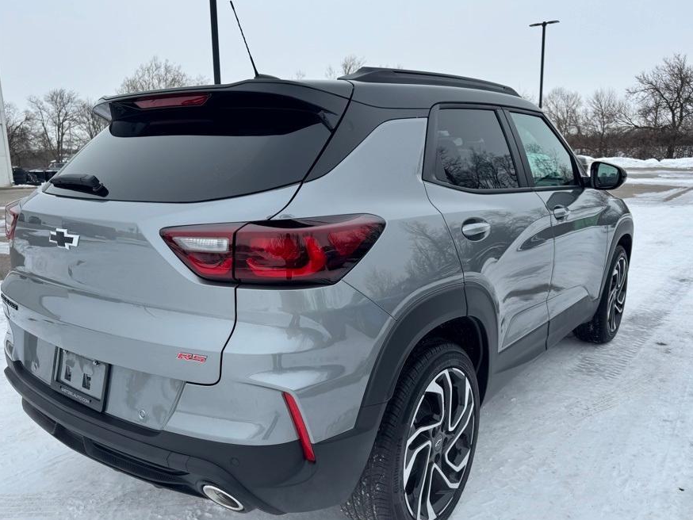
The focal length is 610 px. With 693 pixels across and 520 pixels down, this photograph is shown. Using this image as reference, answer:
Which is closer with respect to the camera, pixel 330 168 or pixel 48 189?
pixel 330 168

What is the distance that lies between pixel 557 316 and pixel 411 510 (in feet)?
5.44

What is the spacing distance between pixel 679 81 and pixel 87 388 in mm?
59680

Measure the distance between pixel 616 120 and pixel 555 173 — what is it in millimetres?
57619

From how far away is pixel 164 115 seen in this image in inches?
92.5

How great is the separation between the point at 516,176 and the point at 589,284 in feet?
4.27

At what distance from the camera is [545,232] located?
3130 mm

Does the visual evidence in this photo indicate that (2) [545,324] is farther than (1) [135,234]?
Yes

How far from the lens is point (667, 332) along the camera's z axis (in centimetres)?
491

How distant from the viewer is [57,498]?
2.61 meters

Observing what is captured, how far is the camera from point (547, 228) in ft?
10.4

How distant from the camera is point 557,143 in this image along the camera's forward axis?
12.3ft

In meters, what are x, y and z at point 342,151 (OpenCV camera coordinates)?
(-0.01, -0.36, 2.06)

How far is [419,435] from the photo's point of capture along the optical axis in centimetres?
229

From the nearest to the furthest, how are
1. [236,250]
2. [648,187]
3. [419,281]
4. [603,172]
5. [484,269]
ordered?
[236,250] < [419,281] < [484,269] < [603,172] < [648,187]

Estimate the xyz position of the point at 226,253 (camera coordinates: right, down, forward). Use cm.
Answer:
(-35, -2, 178)

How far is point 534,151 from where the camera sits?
337cm

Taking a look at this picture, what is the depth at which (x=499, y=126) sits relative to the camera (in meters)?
3.08

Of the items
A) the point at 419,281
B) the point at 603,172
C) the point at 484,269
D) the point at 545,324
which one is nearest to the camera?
the point at 419,281

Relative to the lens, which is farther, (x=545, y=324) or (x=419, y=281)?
(x=545, y=324)

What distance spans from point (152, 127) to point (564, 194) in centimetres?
230

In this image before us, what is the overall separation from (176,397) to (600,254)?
319 cm

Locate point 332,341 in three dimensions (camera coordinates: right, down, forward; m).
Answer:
(-0.04, 0.25, 1.84)
